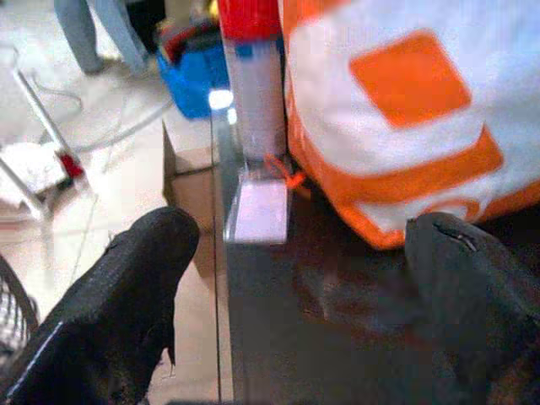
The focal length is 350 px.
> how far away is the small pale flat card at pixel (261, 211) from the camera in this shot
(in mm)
379 mm
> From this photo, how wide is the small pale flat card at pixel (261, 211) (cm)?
5.4 cm
